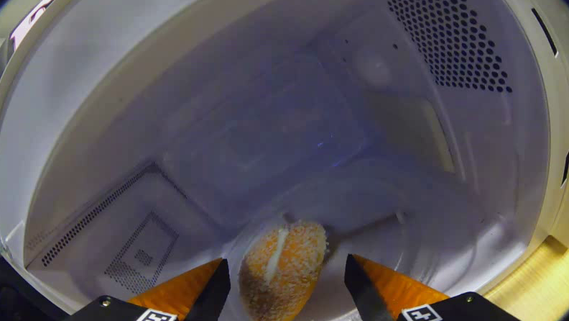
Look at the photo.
In this picture, how far from the camera is point (428, 54), in m?
roughly 0.094 m
What depth would a depth sensor at the camera report for point (391, 301), in m?
roughly 0.077 m
Work out how far point (410, 299) is from the camera's viewpoint. (in m)
roughly 0.075 m
How far is it from point (410, 299) over to point (384, 314), in m?
roughly 0.016 m
What is the depth value of point (384, 314), in m?
roughly 0.071 m
Could you estimate how far point (447, 143) is from the camera, in m?
roughly 0.133 m
What depth would a depth sensor at the camera report for point (468, 109), in m?
roughly 0.092 m
